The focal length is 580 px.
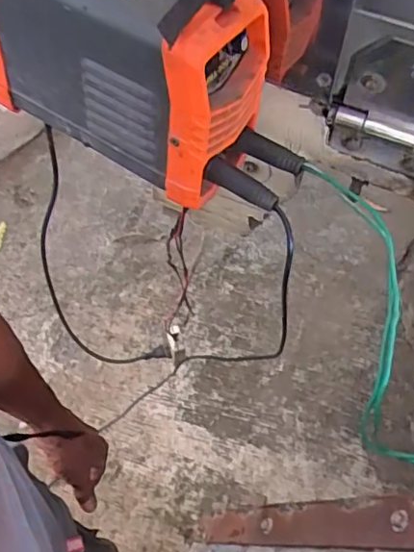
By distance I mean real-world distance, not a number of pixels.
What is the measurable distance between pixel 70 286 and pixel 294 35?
5.170 ft

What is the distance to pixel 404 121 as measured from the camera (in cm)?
50.6

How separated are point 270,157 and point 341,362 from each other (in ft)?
3.936

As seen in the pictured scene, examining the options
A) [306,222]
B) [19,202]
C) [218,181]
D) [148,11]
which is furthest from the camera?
[19,202]

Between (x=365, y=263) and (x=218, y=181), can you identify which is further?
(x=365, y=263)

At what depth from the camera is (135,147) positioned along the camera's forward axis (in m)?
0.494

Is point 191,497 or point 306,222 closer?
point 191,497

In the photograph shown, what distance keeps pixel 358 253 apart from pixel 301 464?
731 mm

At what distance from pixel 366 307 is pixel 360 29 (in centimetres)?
137.1

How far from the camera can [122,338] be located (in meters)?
1.778

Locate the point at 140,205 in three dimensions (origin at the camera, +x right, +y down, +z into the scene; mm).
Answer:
(-256, -271, 2193)

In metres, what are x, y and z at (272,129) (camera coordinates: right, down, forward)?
(0.067, -0.149, 0.581)

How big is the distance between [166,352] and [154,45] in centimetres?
78.3

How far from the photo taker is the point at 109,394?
1.668m

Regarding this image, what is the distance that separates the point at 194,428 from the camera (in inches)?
61.52

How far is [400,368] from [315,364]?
0.231 meters

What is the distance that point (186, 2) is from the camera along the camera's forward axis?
0.382 metres

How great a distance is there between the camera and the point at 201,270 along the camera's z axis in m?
1.926

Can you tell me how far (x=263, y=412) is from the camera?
5.088ft

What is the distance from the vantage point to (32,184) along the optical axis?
7.858 feet

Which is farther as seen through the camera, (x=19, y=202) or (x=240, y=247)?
(x=19, y=202)

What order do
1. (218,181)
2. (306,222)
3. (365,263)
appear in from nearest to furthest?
(218,181) < (365,263) < (306,222)

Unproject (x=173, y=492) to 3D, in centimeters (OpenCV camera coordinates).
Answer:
(-8.3, 54.1, 145.4)
